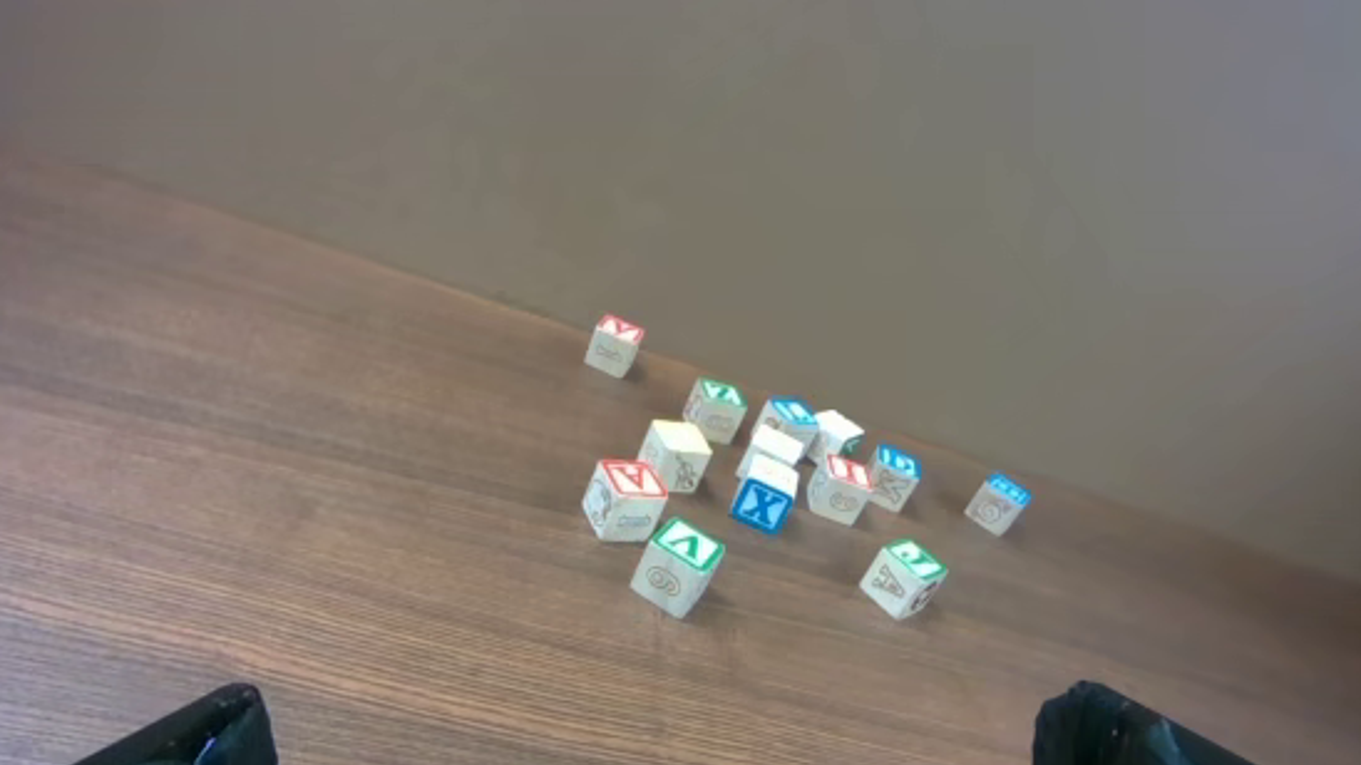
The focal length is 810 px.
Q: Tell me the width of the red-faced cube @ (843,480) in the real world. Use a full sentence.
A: To fit around the red-faced cube @ (843,480), the fingers should spread 3.8 centimeters.
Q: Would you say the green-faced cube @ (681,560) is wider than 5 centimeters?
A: no
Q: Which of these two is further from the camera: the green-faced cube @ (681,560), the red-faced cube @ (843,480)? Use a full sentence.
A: For the green-faced cube @ (681,560) versus the red-faced cube @ (843,480), the deeper object is the red-faced cube.
